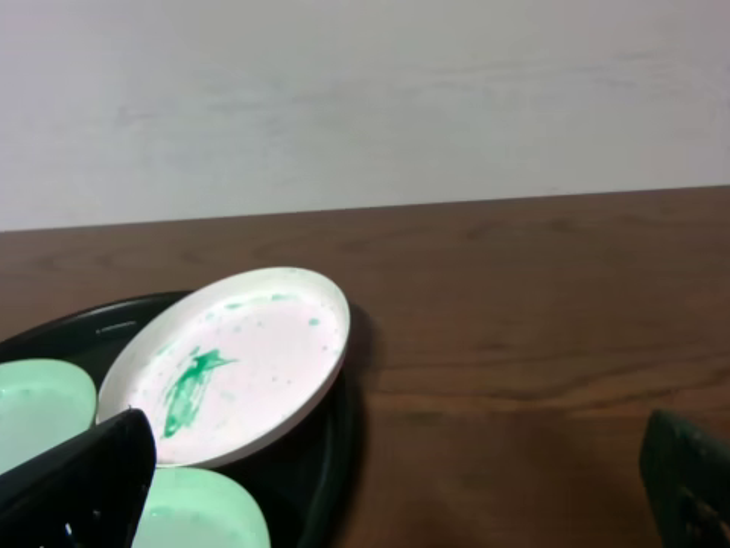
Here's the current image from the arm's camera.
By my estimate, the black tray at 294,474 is twenty-nine centimetres from the camera.
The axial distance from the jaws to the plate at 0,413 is twenty-one centimetres.
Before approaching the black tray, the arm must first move six centimetres left and sixteen centimetres down.
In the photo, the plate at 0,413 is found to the left of the gripper.
